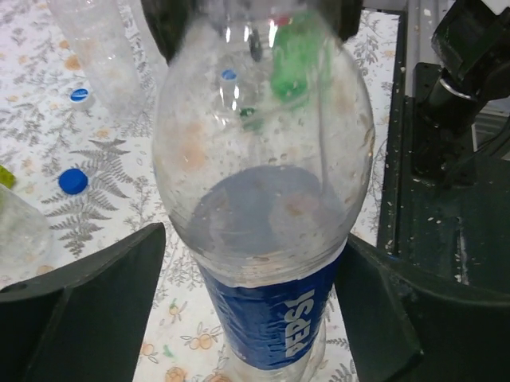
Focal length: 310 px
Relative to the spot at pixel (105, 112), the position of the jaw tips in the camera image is lower.
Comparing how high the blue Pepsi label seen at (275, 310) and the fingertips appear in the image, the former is lower.
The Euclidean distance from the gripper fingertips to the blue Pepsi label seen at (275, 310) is 53 millimeters.
